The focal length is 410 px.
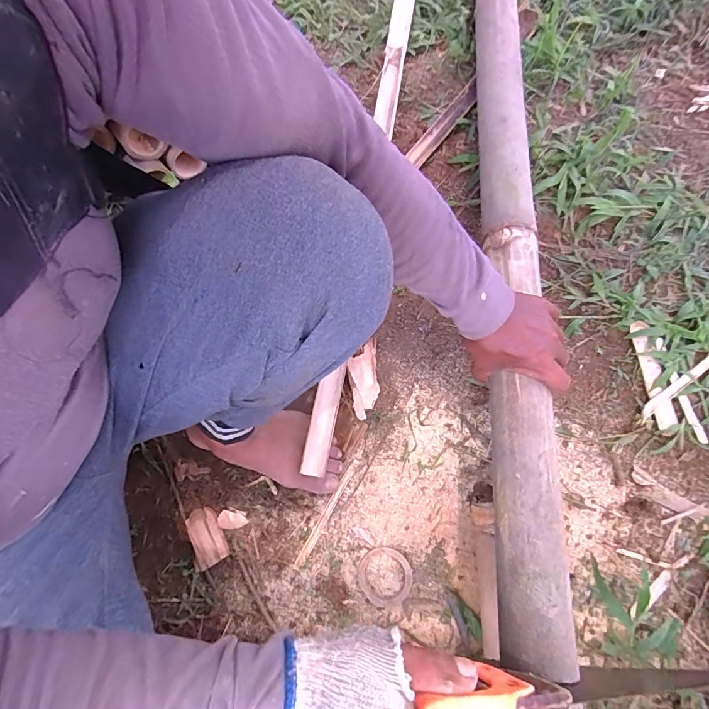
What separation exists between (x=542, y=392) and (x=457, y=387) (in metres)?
0.17

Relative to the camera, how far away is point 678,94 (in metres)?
0.72

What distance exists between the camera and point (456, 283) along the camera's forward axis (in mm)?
381

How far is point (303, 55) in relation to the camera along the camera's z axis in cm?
23.0

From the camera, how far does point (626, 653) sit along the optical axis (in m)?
0.49

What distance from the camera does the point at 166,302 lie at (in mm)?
258

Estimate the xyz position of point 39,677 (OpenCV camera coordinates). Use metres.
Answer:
(-0.181, 0.186, 0.234)

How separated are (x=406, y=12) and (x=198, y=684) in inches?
41.94

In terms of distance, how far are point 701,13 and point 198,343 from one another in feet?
3.61

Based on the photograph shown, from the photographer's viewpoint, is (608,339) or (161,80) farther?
(608,339)

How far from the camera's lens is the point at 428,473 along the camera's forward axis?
1.866 feet

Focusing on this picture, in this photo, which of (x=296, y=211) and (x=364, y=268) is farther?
(x=364, y=268)

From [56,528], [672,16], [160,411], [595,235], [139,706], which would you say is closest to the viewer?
[139,706]

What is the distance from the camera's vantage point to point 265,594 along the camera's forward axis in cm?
53.2

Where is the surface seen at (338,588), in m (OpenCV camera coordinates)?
(-0.021, 0.308, 0.534)

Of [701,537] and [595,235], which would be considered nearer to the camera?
[701,537]

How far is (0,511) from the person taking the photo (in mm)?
261

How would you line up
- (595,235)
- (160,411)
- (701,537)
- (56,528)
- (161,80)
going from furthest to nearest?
(595,235) → (701,537) → (56,528) → (160,411) → (161,80)

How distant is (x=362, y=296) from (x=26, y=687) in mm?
294

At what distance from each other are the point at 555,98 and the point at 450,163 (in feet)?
0.76

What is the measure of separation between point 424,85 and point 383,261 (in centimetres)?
65.4

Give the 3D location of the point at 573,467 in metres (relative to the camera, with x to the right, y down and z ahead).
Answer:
(0.308, 0.158, 0.571)

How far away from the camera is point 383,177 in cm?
30.6
